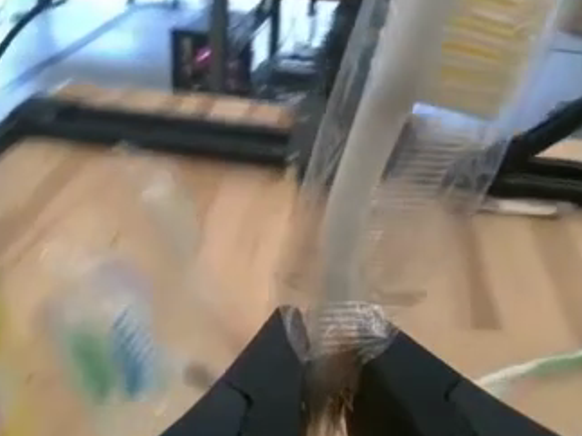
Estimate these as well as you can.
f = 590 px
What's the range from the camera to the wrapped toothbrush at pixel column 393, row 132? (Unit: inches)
3.0 in

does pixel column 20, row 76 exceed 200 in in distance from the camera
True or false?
false

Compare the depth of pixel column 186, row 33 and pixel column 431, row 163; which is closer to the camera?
pixel column 431, row 163

